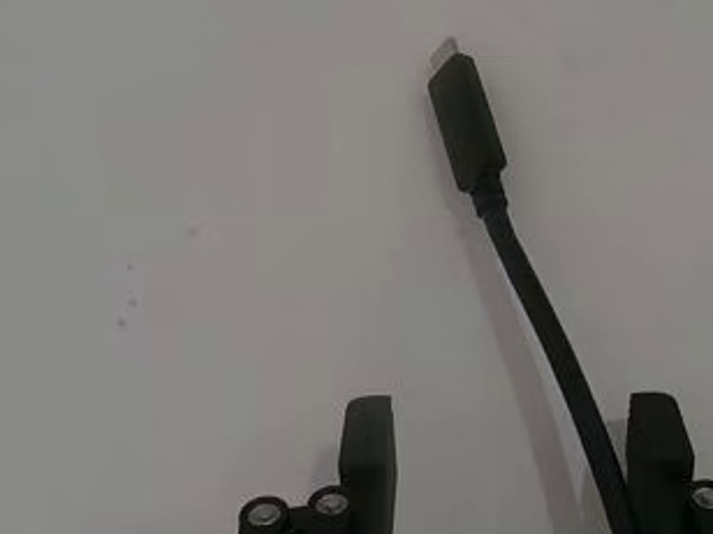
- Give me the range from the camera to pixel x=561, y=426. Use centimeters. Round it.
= 18
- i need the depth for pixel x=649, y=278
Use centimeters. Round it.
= 18
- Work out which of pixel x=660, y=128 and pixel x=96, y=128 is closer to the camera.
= pixel x=660, y=128
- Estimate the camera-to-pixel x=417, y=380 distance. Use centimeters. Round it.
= 20
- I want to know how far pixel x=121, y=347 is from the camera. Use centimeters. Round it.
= 23
